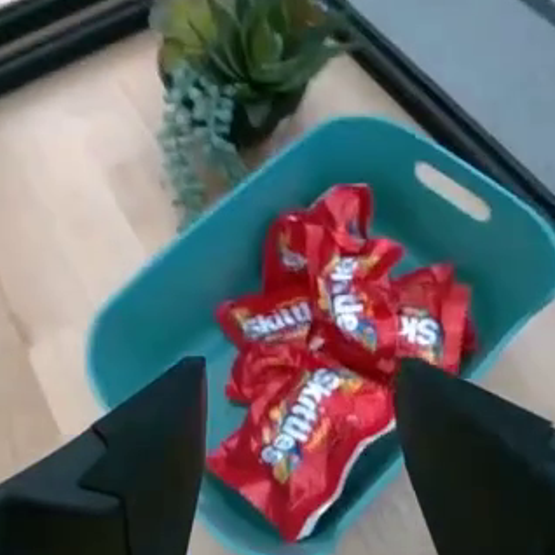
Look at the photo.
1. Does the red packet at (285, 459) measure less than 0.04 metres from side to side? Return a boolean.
False
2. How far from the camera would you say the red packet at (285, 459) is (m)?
0.267
